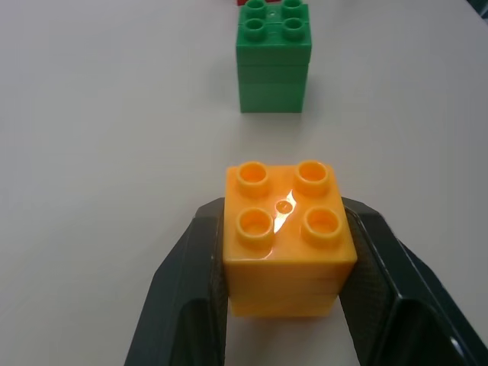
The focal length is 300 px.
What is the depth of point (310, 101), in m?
0.156
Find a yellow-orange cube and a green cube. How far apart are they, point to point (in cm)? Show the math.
Yellow-orange cube: at (288, 235), depth ≈ 7.3 cm
Green cube: at (274, 55), depth ≈ 12.8 cm
Gap in the image plane ≈ 6.8 cm
Depth gap = 12.8 - 7.3 = 5.5 cm
Total distance = √(gap in the image plane² + depth gap²) = √(6.8² + 5.5²) = 8.7 cm
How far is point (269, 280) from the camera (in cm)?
7.6
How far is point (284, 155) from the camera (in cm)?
14.0
